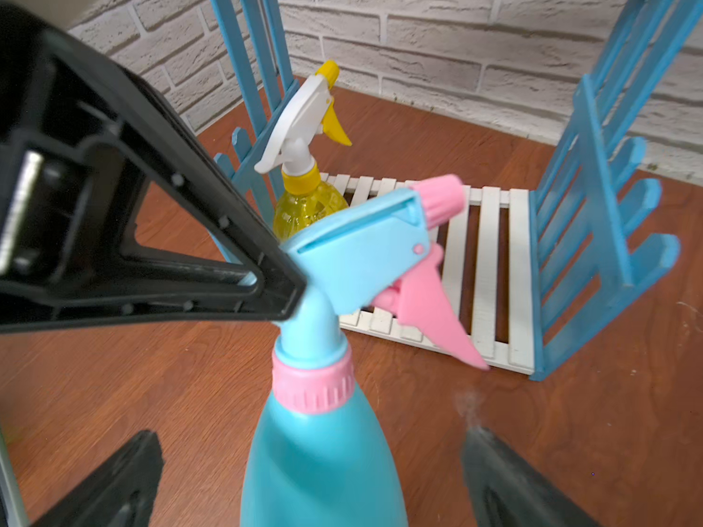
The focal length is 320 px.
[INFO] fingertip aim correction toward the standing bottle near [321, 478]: Right 0 cm and down 3 cm
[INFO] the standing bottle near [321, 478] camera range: 12 cm
